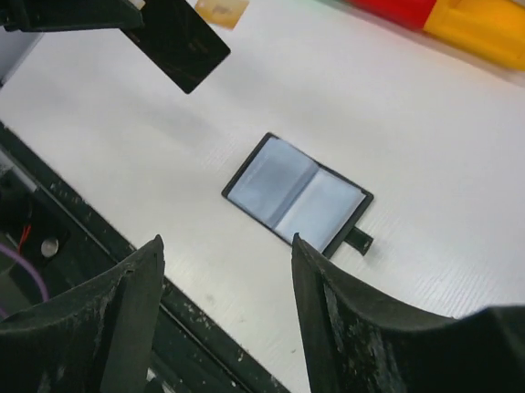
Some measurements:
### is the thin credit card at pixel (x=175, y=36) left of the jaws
Yes

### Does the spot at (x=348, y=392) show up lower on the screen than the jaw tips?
Yes

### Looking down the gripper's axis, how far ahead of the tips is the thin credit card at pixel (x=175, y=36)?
19.1 centimeters

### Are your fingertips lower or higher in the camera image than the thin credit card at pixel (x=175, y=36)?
Lower

